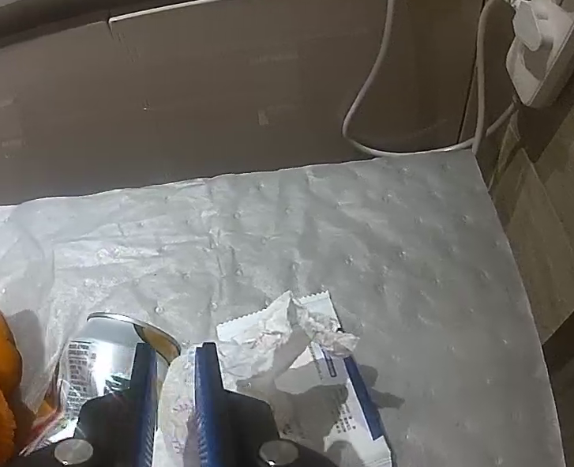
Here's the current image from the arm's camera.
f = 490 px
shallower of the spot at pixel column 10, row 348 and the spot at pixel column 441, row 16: the spot at pixel column 10, row 348
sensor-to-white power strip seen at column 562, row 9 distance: 10 inches
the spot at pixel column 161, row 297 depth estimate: 11 inches
